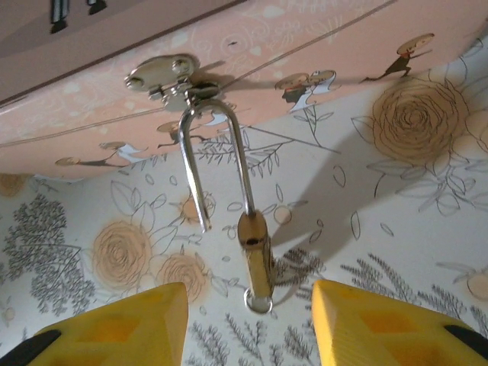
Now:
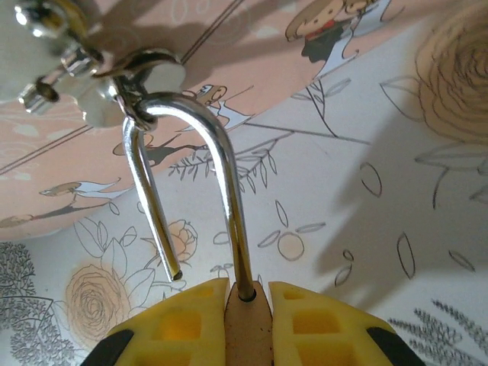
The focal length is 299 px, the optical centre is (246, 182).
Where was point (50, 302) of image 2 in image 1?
[78, 249]
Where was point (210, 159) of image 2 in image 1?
[232, 151]
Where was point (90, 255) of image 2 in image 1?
[122, 212]
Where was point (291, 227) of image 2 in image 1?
[284, 202]
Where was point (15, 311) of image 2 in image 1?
[41, 256]
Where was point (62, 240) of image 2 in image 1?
[97, 200]
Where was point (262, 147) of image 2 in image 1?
[271, 147]
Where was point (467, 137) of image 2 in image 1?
[396, 156]
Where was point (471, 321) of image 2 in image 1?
[388, 266]
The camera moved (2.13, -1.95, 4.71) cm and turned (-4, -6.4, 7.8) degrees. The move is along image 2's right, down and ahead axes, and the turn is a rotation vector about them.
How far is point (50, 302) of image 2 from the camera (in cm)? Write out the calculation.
Same point in image 1: (78, 249)
Lens distortion: small
Without the rotation = (78, 249) rotated by (4, 6.4, -7.8) degrees = (130, 243)
Disparity in x = 130 - 50 = 80 px
Pixels from centre = 130 - 246 = -116 px
Depth = (focal length * move right - pixels from centre * move ahead) / disparity = (299 * 2.13 - (-116) * 4.71) / 80 = (636.87 - (-546.36)) / 80 = 1183.23 / 80 = 14.8 cm
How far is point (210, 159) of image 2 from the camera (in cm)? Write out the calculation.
Same point in image 1: (232, 151)
Lens distortion: small
Without the rotation = (232, 151) rotated by (4, 6.4, -7.8) degrees = (260, 130)
Disparity in x = 260 - 210 = 50 px
Pixels from centre = 260 - 246 = 14 px
Depth = (focal length * move right - pixels from centre * move ahead) / disparity = (299 * 2.13 - 14 * 4.71) / 50 = (636.87 - 65.94) / 50 = 570.93 / 50 = 11.4 cm
